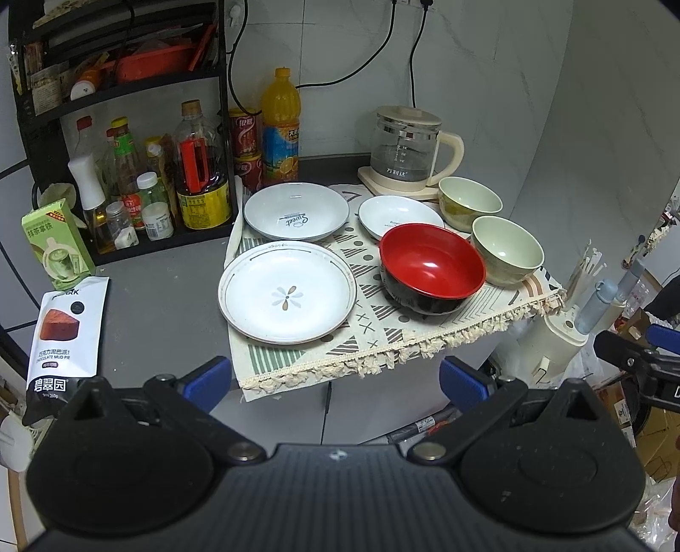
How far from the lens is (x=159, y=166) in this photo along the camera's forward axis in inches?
18.78

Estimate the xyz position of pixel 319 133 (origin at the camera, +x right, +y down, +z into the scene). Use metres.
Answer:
(-0.043, -0.371, 0.724)

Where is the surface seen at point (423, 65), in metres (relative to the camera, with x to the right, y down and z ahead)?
(0.226, -0.571, 0.662)

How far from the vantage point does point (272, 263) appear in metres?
0.513

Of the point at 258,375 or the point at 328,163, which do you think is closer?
the point at 258,375

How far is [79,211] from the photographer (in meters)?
0.496

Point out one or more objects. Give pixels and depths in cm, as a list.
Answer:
- cloth (383, 336): 44.7 cm

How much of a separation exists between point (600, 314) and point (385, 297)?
0.783 meters

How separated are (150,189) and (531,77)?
1.177 metres

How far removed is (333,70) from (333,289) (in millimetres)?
516

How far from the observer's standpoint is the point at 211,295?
479 mm

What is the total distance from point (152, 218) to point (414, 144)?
552mm

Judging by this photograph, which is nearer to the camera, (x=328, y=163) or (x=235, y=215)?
(x=235, y=215)

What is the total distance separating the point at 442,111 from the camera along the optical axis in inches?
30.88

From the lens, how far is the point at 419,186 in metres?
0.702

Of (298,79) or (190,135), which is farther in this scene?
(298,79)

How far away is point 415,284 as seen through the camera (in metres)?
0.505

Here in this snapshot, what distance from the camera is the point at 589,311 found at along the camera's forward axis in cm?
76.6
